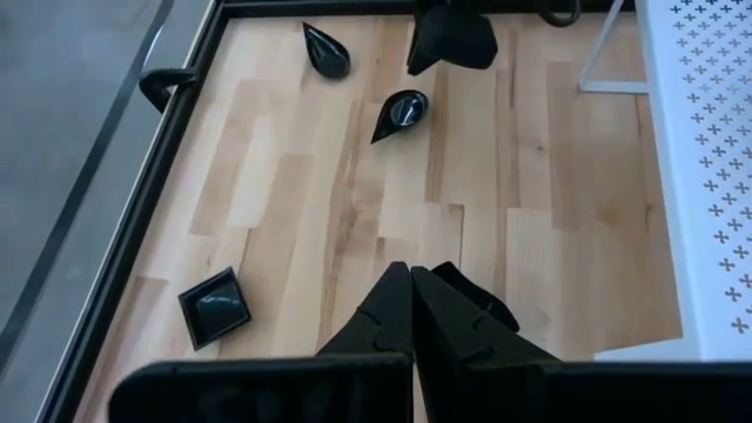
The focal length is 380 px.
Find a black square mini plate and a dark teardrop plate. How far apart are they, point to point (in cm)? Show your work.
Black square mini plate: at (213, 303), depth: about 38.5 cm
Dark teardrop plate: at (327, 53), depth: about 49.0 cm
Gap in the image plane: about 31.5 cm
Depth gap = 49.0 - 38.5 = 10.5 cm
Total distance = sqrt(gap in the image plane^2 + depth gap^2) = sqrt(31.5^2 + 10.5^2) = 33.2 cm
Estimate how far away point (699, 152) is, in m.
0.231
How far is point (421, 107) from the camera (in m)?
0.443
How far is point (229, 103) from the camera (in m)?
0.498
